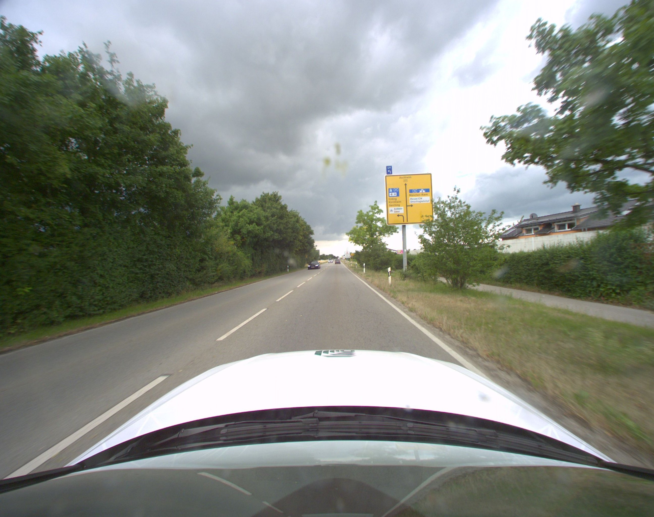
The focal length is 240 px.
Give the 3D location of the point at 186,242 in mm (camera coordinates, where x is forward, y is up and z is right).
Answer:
(12877, 736, -7616)

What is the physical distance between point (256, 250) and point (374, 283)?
14.8m

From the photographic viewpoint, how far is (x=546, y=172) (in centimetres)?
419

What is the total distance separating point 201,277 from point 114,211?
6143mm

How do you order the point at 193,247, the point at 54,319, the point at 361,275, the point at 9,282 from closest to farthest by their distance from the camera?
the point at 9,282, the point at 54,319, the point at 193,247, the point at 361,275

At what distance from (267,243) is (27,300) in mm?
18719

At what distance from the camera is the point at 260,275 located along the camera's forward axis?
26.0m

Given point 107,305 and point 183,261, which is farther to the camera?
point 183,261

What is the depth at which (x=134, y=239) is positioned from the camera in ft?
31.1

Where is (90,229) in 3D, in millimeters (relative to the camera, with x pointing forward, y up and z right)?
(8369, 926, -8238)

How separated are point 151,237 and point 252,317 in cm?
667

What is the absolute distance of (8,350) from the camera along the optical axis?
504 centimetres

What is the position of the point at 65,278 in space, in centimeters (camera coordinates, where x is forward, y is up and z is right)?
(714, -63, -776)

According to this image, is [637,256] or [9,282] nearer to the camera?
[9,282]

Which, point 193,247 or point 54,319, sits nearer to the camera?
point 54,319

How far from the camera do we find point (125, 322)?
7.21m

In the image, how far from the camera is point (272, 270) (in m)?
30.2

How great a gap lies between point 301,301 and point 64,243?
718cm

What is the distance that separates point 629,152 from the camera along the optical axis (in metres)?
3.03

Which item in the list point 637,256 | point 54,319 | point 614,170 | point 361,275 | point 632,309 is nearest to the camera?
point 614,170

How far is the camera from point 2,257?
5797 millimetres

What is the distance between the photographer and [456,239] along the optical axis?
32.5 ft

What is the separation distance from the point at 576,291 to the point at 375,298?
7851mm
